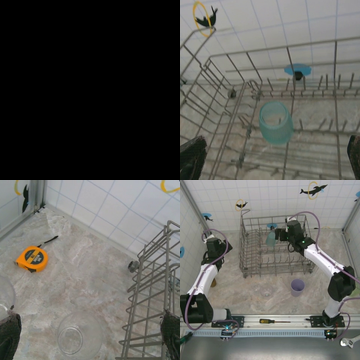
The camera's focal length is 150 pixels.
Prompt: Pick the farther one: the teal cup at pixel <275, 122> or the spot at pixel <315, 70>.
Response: The spot at pixel <315, 70>

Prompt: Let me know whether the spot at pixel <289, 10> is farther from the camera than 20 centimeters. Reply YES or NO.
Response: YES

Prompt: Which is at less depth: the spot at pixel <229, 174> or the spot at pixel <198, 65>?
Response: The spot at pixel <229, 174>

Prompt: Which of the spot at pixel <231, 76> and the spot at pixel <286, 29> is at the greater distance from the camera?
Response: The spot at pixel <231, 76>

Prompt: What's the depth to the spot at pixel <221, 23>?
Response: 41.0 centimeters

